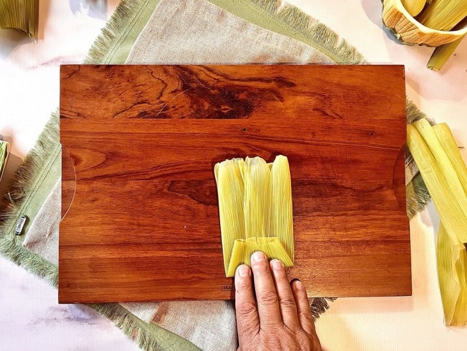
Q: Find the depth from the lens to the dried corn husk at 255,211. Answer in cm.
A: Around 74.9 cm
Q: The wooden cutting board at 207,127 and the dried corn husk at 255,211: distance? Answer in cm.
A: Around 12.5 cm
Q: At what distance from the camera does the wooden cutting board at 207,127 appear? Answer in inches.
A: Around 30.2 in
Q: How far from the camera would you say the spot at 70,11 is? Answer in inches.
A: Around 32.1 in
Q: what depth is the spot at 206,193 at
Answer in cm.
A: Around 76.7 cm
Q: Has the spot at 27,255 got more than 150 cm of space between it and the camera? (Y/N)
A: N
